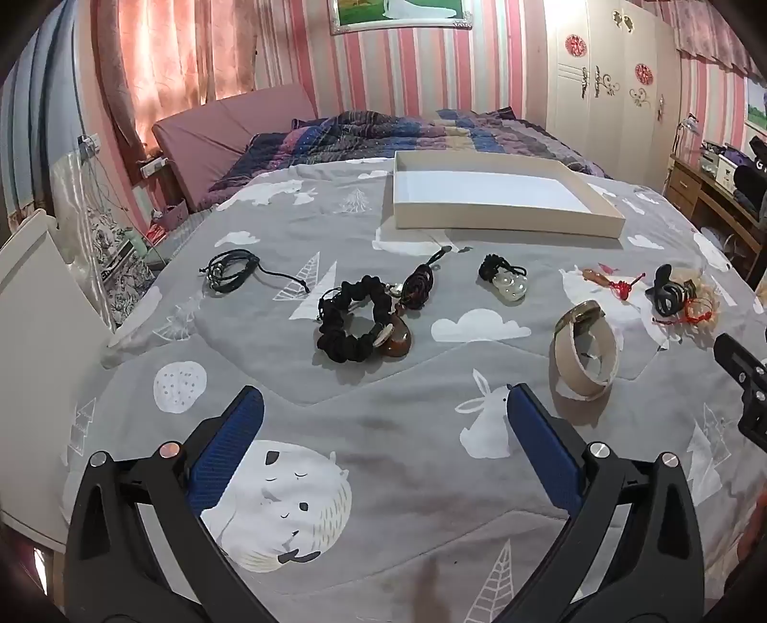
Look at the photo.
### If the brown pendant and the white-strapped watch swapped places, which one would move leftward in the picture, the white-strapped watch or the brown pendant?
the white-strapped watch

### Would it be wrong to deny that the white-strapped watch is to the right of the black scrunchie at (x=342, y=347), from the camera's perspective?
yes

